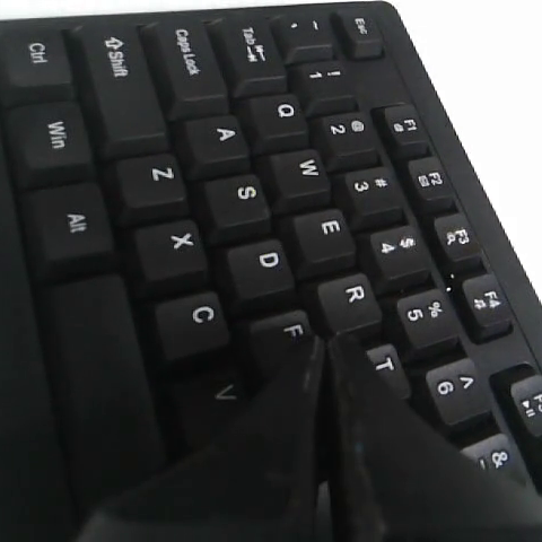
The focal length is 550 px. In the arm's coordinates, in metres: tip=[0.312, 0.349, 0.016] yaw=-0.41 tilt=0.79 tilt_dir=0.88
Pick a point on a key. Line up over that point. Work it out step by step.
Key: at (121, 101)
Spot straight below the gripper: (316, 408)
Offset right in the picture: about -0.052 m
Offset up in the picture: about 0.074 m
Picture right, in the arm's axes = (cos(yaw), sin(yaw)) = (cos(-0.41), sin(-0.41)) = (0.917, -0.399)
Picture up, in the arm's axes = (-sin(yaw), cos(yaw)) = (0.399, 0.917)
Move = offset right * picture right + offset up * picture up = -0.052 * (0.917, -0.399) + 0.074 * (0.399, 0.917) = (-0.018, 0.089) m
Target = tip + move = (0.312, 0.349) + (-0.018, 0.089) = (0.294, 0.438) m
Length of the move = sqrt((-0.018)^2 + 0.089^2) = 0.091 m
Lined up before the move (within 0.02 m)? 0.091 >= 0.02, so no
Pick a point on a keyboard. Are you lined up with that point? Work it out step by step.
Keyboard: at (186, 185)
Spot straight below the gripper: (316, 408)
Offset right in the picture: about -0.033 m
Offset up in the picture: about 0.054 m
Picture right, in the arm's axes = (cos(yaw), sin(yaw)) = (cos(-0.41), sin(-0.41)) = (0.917, -0.399)
Picture up, in the arm's axes = (-sin(yaw), cos(yaw)) = (0.399, 0.917)
Move = offset right * picture right + offset up * picture up = -0.033 * (0.917, -0.399) + 0.054 * (0.399, 0.917) = (-0.009, 0.063) m
Target = tip + move = (0.312, 0.349) + (-0.009, 0.063) = (0.303, 0.412) m
Length of the move = sqrt((-0.009)^2 + 0.063^2) = 0.064 m
Lined up (within 0.02 m)? 0.064 >= 0.02, so no
